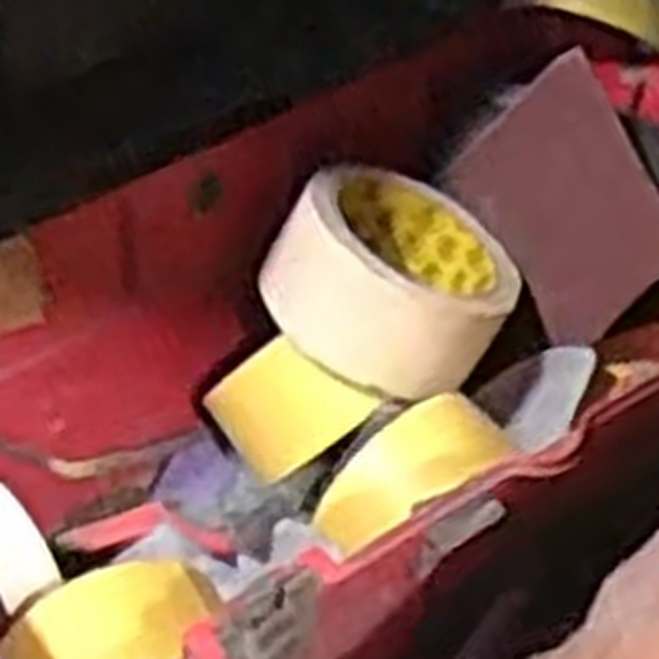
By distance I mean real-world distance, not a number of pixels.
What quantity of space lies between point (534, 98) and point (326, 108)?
0.290 ft

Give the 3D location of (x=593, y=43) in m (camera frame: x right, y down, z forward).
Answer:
(0.118, -0.128, 0.738)

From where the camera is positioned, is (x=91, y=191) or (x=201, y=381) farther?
(x=201, y=381)

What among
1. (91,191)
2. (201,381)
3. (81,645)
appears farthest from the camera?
(201,381)

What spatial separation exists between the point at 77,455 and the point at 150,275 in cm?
8.3

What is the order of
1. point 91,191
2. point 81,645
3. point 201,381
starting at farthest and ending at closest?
point 201,381 → point 91,191 → point 81,645

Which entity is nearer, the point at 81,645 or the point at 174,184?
the point at 81,645

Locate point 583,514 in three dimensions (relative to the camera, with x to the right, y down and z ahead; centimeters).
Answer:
(10.3, 7.6, 66.8)

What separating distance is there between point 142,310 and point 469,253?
142mm

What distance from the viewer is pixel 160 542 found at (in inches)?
27.87

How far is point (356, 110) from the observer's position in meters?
0.712

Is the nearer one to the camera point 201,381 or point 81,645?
point 81,645

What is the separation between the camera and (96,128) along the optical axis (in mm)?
644

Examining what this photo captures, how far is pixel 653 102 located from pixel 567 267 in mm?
100

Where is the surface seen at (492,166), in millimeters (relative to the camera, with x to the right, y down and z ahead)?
(71, -71, 717)

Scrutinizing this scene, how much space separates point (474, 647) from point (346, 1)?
0.280 m

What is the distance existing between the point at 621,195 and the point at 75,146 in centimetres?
22.2

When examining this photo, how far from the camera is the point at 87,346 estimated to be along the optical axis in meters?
0.666

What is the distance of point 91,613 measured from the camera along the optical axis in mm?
577

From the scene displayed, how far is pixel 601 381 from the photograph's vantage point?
691mm

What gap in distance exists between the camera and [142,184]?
65.0 centimetres

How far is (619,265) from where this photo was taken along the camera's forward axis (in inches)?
26.38

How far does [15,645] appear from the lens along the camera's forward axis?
586mm
